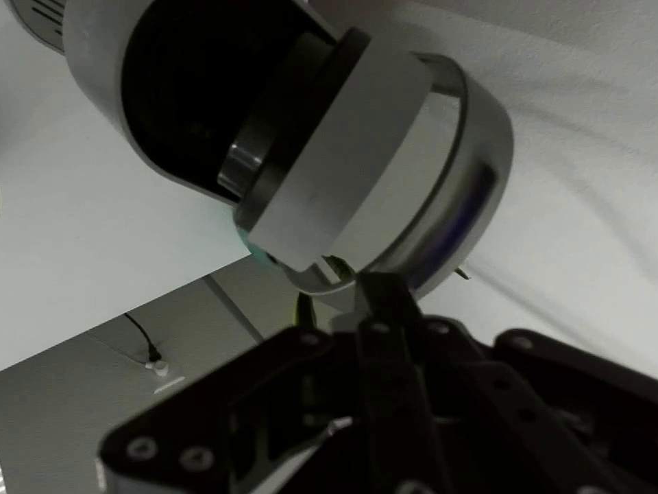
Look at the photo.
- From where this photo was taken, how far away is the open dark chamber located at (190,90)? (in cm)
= 24.2
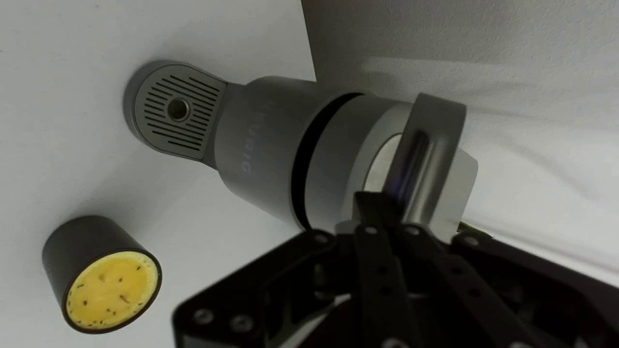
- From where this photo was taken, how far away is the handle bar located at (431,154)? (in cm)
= 15.9
